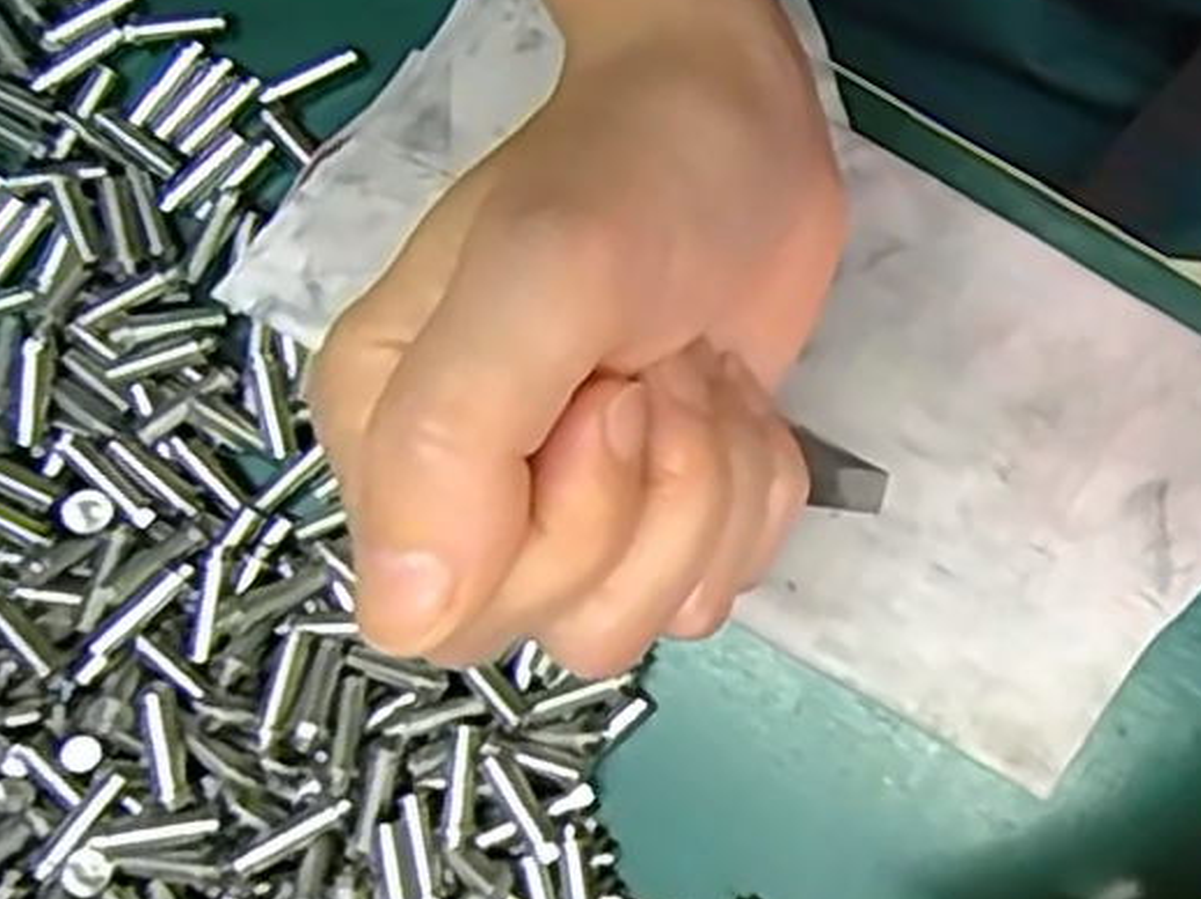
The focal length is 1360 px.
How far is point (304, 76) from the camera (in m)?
0.271
